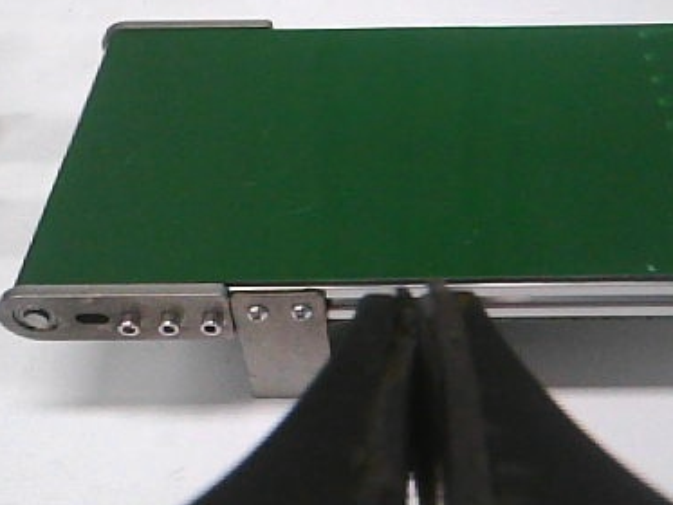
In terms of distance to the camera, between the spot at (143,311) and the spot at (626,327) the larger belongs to the spot at (626,327).
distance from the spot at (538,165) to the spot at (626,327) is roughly 87 mm
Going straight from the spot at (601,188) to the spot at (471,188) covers 51 mm.
